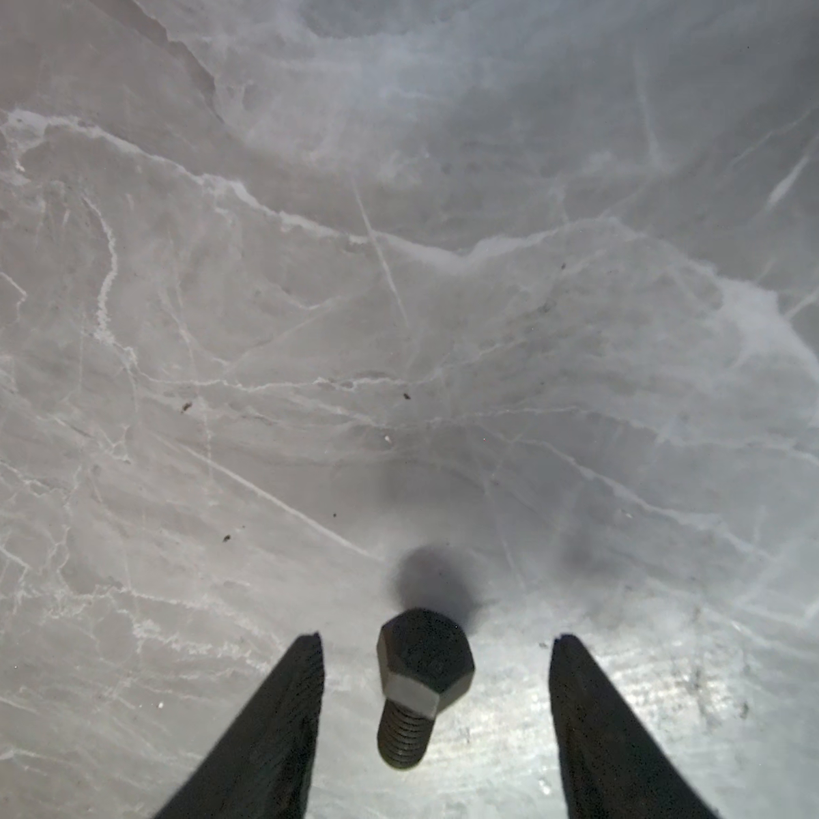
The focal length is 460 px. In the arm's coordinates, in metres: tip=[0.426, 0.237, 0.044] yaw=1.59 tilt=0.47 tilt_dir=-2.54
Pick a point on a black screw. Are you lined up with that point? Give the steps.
Black screw: pixel (424, 674)
Spot straight below the gripper: (460, 593)
Error right in the picture ≈ -0.004 m
Error up in the picture ≈ -0.008 m
Picture right, in the arm's axes = (cos(yaw), sin(yaw)) = (cos(1.59), sin(1.59)) = (-0.019, 1.000)
Picture up, in the arm's axes = (-sin(yaw), cos(yaw)) = (-1.000, -0.019)
Move = error right × picture right + error up × picture up = -0.004 × (-0.019, 1.000) + (-0.008) × (-1.000, -0.019) = (0.008, -0.004) m
New position = tip + move = (0.426, 0.237) + (0.008, -0.004) = (0.434, 0.233) m
Distance to move = √(0.008² + (-0.004)²) = 0.009 m
Lined up (within 0.02 m)? 0.009 < 0.02, so yes
